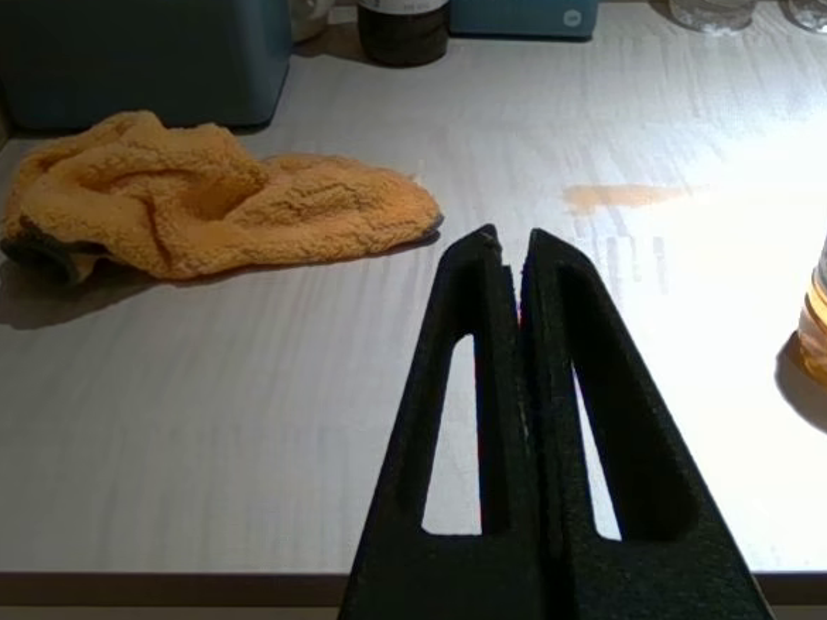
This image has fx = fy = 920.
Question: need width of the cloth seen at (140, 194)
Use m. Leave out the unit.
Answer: 0.071

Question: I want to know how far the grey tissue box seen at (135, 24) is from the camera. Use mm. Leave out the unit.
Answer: 522

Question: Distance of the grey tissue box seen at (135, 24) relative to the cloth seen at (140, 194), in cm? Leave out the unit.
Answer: 13.8

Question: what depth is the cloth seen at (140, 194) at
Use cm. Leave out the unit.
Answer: 43.8

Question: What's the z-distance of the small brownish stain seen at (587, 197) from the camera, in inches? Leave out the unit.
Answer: 19.9

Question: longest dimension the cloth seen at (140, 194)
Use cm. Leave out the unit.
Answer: 19.6

